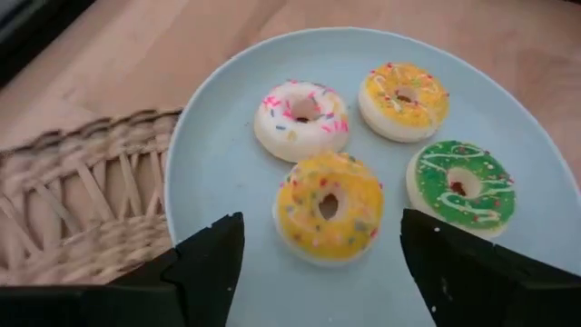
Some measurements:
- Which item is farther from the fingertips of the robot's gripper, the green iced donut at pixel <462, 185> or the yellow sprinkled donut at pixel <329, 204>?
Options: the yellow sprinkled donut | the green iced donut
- the green iced donut
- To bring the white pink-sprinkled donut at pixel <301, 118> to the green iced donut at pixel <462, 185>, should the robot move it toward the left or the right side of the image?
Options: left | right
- right
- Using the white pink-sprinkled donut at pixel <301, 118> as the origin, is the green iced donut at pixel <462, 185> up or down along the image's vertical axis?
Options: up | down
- down
